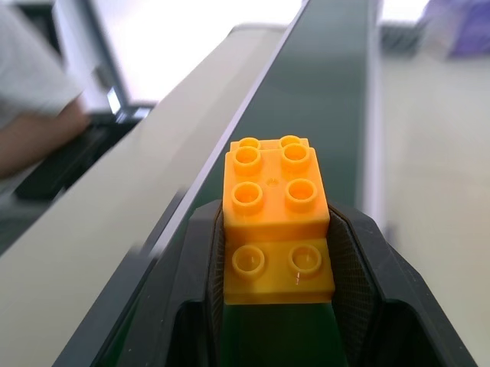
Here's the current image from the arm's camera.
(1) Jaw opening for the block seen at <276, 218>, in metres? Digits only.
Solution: 0.029
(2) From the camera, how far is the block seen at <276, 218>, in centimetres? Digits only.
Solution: 8.5
